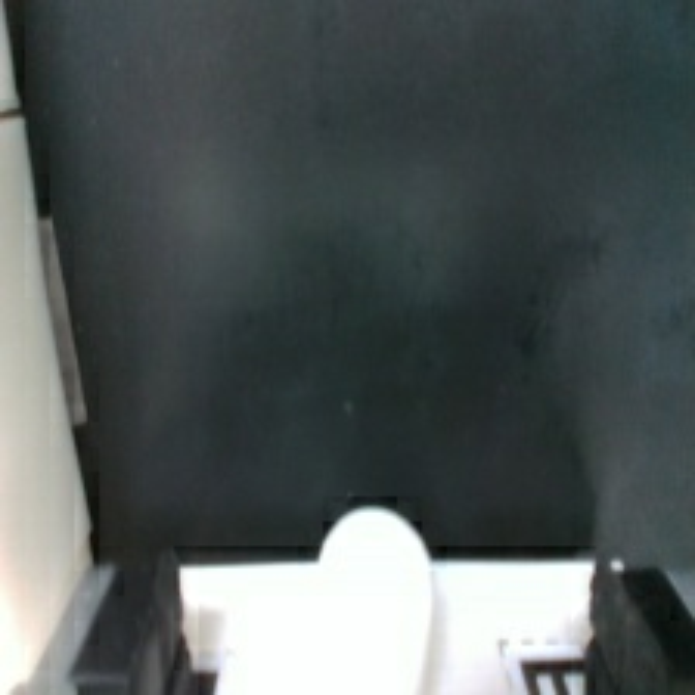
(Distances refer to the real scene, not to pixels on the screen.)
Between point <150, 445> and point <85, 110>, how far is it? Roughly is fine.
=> 4 cm
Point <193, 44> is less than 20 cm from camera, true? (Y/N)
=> Y
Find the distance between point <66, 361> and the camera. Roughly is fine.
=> 10 cm
